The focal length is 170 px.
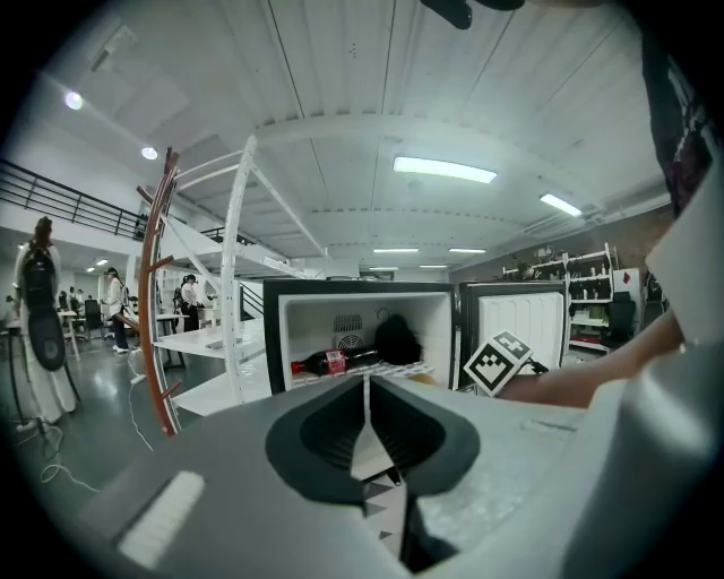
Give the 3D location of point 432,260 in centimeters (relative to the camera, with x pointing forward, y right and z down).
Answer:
(469.8, 201.9, -86.4)

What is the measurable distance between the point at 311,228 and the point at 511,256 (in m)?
5.273

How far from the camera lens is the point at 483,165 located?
1651mm

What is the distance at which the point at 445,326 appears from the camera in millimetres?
400

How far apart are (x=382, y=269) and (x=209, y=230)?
216.92 inches

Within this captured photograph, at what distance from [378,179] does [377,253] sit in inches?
108.80

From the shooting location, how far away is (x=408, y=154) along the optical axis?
167.4cm

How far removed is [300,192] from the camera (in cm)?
244.4

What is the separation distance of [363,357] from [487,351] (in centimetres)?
30.4

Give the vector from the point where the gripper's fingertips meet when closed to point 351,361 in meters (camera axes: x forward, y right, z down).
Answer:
(0.307, -0.038, 0.129)

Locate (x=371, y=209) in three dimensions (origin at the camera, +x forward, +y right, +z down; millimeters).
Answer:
(3069, 164, -1542)

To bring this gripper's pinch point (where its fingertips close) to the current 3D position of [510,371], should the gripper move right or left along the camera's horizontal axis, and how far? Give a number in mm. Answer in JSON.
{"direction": "right", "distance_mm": 191}

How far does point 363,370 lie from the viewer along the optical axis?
1.404ft

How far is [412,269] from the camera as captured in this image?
485.2cm

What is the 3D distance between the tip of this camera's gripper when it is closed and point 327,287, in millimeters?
173

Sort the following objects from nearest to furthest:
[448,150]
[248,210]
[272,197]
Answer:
[272,197] < [248,210] < [448,150]

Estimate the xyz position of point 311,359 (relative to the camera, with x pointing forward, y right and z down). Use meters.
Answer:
(0.385, -0.123, 0.166)

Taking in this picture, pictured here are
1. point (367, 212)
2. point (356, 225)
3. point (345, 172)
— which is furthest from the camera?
point (356, 225)

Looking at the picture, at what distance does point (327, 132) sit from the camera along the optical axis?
1.210 metres

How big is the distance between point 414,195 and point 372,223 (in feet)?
4.086

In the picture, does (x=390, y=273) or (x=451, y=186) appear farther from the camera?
(x=390, y=273)

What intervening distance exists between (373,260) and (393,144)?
339.6 centimetres

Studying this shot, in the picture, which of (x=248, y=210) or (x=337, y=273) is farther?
(x=337, y=273)

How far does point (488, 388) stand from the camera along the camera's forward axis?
191 mm

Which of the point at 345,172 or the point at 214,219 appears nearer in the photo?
the point at 214,219

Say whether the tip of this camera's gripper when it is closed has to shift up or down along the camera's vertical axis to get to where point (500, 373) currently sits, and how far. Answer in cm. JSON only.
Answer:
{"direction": "down", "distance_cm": 6.2}

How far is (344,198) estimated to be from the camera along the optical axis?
2.689m
